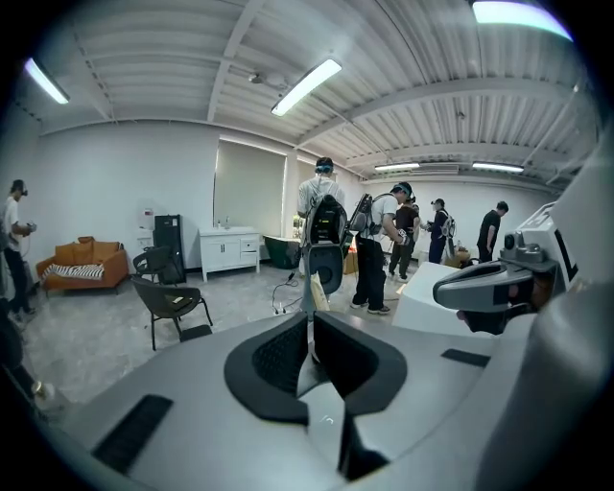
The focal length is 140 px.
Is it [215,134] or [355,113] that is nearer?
[355,113]

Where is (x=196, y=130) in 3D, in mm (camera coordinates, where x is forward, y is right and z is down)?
(1763, -1978, -1972)

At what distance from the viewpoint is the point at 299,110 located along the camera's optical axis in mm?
1927

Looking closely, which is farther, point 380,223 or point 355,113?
point 355,113

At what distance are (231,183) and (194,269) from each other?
1769mm

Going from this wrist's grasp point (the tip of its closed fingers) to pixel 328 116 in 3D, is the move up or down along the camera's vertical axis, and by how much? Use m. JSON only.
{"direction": "up", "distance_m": 2.279}

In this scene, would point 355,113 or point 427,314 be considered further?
point 355,113

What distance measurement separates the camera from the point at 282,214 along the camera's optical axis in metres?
3.384

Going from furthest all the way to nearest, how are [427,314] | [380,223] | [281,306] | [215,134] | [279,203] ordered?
1. [279,203]
2. [215,134]
3. [281,306]
4. [380,223]
5. [427,314]

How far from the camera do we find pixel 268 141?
2714 mm

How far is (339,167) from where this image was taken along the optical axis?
4106 mm

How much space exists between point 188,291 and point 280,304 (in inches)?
43.34

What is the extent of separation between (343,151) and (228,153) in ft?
9.035

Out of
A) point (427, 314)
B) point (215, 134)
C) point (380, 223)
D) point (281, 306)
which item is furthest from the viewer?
point (215, 134)

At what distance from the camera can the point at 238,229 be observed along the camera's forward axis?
2.436 m

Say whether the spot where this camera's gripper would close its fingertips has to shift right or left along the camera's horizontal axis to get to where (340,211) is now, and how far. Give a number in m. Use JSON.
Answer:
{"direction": "right", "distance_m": 0.229}

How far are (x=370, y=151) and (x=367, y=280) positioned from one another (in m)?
3.337

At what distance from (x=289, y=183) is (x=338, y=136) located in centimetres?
153.5

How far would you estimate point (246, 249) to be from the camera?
2372 millimetres

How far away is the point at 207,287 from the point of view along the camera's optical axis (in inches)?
71.92

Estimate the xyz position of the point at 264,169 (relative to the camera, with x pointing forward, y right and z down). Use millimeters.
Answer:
(2872, -972, -1606)

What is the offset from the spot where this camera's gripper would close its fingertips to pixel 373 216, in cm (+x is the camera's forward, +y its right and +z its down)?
(135.4, 68.2, -34.2)

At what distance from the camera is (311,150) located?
10.255 feet

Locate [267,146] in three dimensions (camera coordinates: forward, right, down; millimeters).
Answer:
(2731, -908, -2101)

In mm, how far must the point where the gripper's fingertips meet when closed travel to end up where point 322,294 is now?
217

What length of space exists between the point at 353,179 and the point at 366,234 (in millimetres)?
3826

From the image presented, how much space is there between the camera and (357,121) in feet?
6.139
